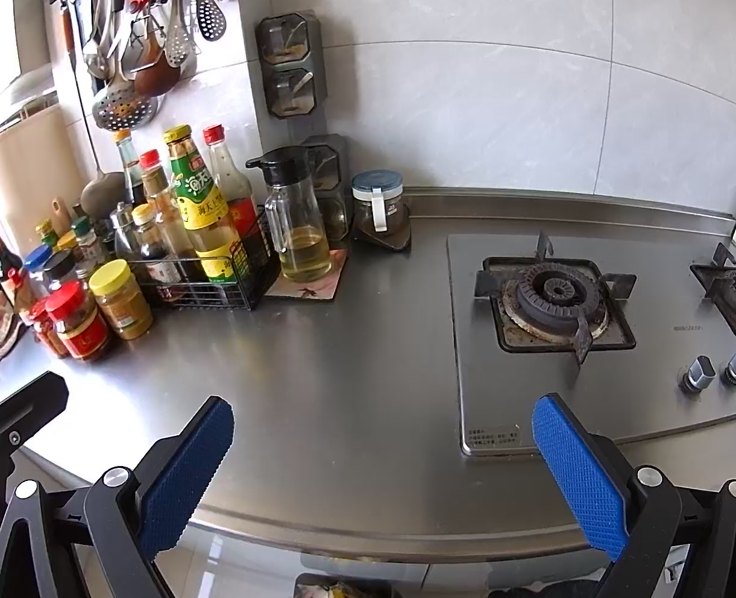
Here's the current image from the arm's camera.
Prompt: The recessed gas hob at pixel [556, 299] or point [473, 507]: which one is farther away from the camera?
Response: The recessed gas hob at pixel [556, 299], I'd say.

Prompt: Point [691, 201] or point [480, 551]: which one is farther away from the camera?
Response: Point [691, 201], I'd say.

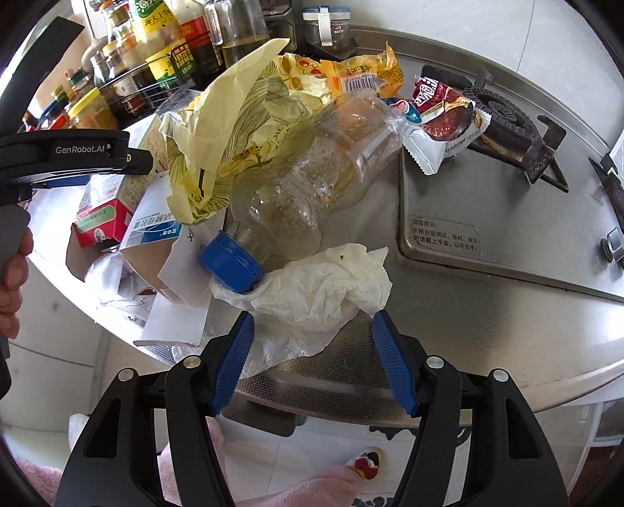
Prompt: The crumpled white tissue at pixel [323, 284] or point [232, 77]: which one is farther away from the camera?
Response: The crumpled white tissue at pixel [323, 284], I'd say.

